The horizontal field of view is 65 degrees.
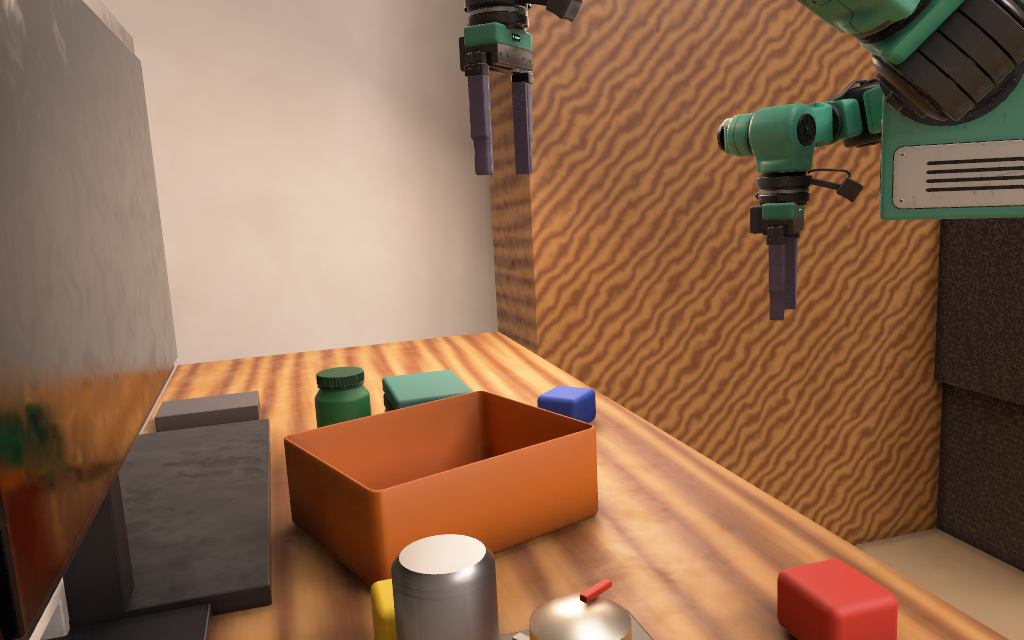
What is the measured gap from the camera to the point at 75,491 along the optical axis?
43.0 centimetres

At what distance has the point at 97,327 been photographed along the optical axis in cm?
52.0

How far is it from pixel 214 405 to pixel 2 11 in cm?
86.0

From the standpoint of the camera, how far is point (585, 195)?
1.889 m

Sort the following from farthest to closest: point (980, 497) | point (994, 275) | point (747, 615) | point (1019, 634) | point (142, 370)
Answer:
point (980, 497), point (994, 275), point (1019, 634), point (142, 370), point (747, 615)

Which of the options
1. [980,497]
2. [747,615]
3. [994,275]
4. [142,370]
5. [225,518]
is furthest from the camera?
[980,497]

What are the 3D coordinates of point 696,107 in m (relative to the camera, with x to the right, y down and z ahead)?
(0.444, -0.511, 1.937)

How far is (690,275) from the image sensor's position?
2.000 meters

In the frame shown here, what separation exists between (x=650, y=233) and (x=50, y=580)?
170.4 cm

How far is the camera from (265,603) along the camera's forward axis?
644 mm

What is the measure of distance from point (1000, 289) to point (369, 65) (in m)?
1.707

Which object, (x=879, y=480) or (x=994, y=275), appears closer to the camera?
(x=994, y=275)

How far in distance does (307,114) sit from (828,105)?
1.344 metres

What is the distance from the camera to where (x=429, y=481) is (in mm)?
661

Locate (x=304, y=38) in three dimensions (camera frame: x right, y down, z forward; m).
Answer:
(-0.524, -0.711, 2.034)

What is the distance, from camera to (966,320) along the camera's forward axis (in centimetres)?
214.4

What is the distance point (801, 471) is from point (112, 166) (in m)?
1.980

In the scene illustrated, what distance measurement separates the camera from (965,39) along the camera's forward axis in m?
0.602

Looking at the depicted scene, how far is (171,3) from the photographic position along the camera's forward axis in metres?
1.937

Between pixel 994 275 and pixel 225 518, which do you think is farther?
pixel 994 275

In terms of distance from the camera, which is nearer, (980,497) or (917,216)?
(917,216)

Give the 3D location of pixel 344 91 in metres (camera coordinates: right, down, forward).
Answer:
(-0.433, -0.591, 2.081)

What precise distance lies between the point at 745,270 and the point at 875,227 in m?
0.402
